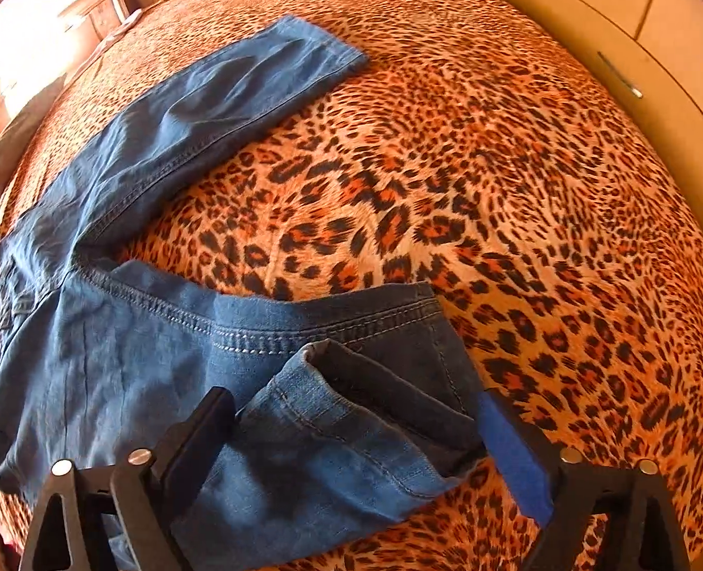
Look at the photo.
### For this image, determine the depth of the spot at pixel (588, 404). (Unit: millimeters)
140 mm.

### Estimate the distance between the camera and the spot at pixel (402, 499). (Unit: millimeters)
Somewhere near 103 mm.

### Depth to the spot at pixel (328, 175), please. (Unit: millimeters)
Estimated at 212 mm.

